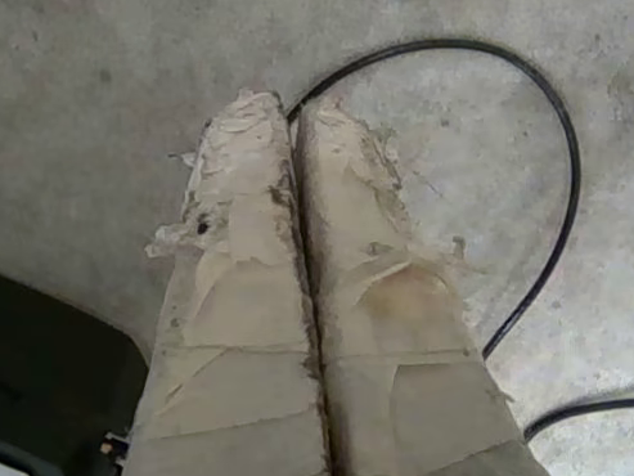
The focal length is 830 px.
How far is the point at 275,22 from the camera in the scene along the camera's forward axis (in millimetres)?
493

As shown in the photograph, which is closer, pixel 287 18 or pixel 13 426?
pixel 13 426

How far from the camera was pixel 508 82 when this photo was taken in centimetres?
52.3

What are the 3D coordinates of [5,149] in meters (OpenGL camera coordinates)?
(-0.204, 0.057, -0.516)

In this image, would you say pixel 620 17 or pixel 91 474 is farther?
pixel 620 17

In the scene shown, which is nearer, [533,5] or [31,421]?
[31,421]

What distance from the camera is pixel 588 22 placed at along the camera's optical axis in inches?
20.08

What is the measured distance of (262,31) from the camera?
495mm

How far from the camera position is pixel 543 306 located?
1.983 feet

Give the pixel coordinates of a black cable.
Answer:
(570, 133)

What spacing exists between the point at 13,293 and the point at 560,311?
1.226 feet

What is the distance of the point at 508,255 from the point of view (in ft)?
1.90

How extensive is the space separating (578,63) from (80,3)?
30.7 cm

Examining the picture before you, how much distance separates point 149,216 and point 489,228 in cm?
22.7

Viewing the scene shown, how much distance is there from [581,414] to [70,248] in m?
0.40

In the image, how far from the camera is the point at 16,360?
0.39 metres

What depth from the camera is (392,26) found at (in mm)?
500

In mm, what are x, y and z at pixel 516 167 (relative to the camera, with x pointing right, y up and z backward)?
(126, 46, -550)
